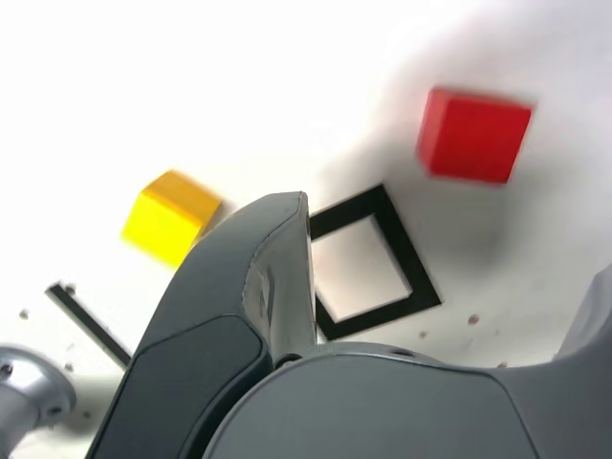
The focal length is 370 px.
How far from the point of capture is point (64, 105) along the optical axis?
0.234 metres

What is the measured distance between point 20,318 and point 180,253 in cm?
21.7

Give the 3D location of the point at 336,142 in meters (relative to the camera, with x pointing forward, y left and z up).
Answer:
(0.226, -0.020, 0.053)

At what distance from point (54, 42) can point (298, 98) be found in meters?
0.148

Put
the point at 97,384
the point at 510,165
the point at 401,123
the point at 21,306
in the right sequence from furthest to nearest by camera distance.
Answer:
the point at 97,384, the point at 21,306, the point at 401,123, the point at 510,165

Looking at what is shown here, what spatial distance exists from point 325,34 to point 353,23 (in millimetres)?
15

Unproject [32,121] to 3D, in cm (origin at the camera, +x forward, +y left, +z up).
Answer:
(24.2, 17.7, 7.1)

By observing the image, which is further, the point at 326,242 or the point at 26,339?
the point at 26,339

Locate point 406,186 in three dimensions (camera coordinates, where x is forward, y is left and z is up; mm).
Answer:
(233, -65, 27)

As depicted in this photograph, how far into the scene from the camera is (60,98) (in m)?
0.232

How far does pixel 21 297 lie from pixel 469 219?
365 millimetres

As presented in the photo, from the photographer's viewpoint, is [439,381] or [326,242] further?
[326,242]

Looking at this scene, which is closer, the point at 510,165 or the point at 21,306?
the point at 510,165

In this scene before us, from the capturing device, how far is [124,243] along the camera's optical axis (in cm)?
27.9

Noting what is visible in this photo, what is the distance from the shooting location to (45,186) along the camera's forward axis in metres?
0.264

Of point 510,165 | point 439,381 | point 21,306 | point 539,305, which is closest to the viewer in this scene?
point 439,381

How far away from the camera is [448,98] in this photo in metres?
0.175

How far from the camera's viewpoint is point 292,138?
22.7 centimetres

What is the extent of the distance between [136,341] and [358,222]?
22.5 centimetres

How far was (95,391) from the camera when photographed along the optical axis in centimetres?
36.6

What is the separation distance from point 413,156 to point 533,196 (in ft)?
0.256

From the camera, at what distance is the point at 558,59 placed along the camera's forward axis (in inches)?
7.55

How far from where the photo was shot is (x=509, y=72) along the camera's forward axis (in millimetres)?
197
